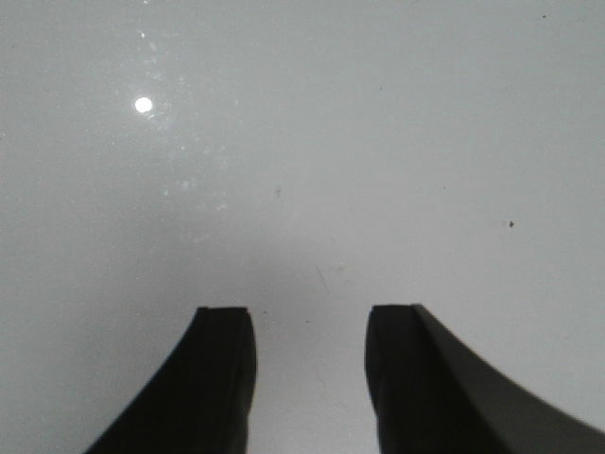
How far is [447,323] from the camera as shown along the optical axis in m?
0.278

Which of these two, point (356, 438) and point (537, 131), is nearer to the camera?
point (356, 438)

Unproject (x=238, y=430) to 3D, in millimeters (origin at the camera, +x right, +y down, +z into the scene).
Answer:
(-11, 40, 87)

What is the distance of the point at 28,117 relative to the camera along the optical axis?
29.6 centimetres

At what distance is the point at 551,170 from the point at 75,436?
1.079ft

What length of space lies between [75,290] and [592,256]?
31.6cm

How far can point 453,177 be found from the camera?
30.9cm

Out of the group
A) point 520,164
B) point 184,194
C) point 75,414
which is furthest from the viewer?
point 520,164

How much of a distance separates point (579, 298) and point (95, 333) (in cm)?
28.7

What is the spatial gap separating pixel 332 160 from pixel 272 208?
0.052 meters

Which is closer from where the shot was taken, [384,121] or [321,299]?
[321,299]

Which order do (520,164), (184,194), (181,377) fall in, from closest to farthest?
(181,377) < (184,194) < (520,164)

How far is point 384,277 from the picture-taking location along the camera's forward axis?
283 millimetres

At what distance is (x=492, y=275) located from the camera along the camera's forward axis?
0.290 meters

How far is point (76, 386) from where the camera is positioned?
250 millimetres

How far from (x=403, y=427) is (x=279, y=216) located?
0.713 feet

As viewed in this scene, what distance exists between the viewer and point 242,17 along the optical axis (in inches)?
13.16

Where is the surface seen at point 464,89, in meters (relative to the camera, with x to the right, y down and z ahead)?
(0.117, -0.090, 0.332)

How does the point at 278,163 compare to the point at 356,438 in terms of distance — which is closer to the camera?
the point at 356,438

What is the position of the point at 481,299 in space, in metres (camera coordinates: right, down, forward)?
(0.111, 0.050, 0.284)

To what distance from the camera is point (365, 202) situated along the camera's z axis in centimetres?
29.8

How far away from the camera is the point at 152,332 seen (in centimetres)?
26.2

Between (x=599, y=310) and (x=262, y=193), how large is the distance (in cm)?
22.1
